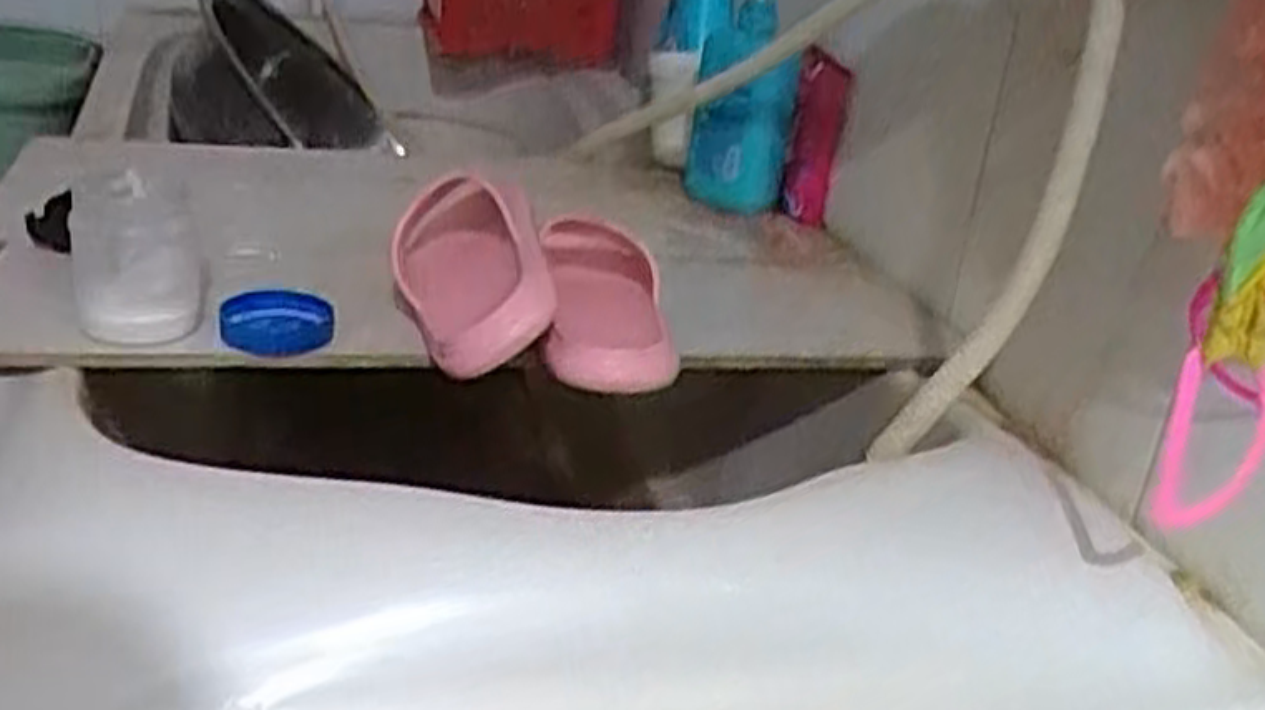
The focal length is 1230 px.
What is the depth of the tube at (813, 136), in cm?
106.6
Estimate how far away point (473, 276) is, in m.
0.769
